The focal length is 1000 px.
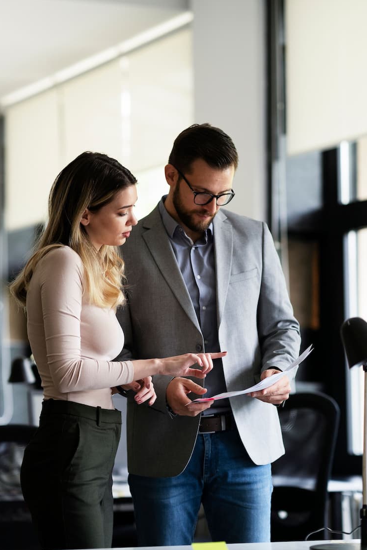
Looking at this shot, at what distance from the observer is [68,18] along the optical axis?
5851 millimetres

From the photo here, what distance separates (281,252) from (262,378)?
8.92 ft

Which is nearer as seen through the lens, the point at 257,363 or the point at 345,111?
the point at 257,363

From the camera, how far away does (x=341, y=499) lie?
400 cm

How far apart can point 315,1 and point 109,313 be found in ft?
10.5

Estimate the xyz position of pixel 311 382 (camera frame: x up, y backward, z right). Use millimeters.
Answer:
(-558, -5199, 667)

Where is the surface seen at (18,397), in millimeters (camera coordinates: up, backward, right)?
(-941, -7646, -1264)

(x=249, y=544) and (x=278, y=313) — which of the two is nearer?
(x=249, y=544)

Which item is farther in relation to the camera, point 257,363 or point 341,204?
point 341,204

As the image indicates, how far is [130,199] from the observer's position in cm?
227

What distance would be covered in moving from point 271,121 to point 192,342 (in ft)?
9.45

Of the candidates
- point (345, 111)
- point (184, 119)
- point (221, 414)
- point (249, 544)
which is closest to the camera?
point (249, 544)

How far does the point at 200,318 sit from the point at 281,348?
0.22m

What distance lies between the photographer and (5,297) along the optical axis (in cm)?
786

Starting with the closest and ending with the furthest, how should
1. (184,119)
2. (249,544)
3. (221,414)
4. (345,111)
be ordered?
(249,544), (221,414), (345,111), (184,119)

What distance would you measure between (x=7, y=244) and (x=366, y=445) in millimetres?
6087

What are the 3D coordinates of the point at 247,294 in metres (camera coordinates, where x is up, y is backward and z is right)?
(-0.05, -2.55, 0.16)

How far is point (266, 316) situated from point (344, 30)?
2581 millimetres

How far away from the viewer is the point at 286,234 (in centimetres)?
510

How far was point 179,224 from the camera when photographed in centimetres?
258

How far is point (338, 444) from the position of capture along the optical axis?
5031 millimetres

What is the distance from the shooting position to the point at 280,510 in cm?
367

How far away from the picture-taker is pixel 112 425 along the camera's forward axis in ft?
7.18
